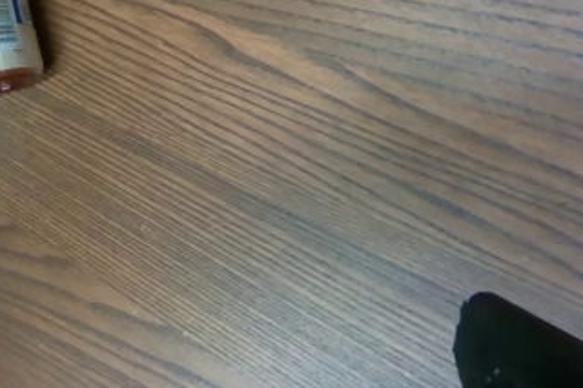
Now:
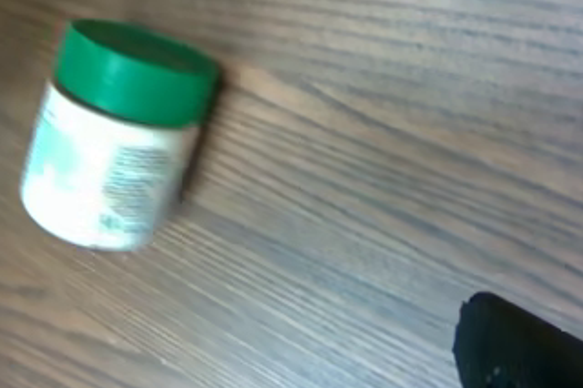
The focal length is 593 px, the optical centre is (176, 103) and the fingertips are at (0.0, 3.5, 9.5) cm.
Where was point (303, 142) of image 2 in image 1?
[331, 122]
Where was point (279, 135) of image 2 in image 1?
[307, 114]
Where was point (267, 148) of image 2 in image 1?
[294, 127]
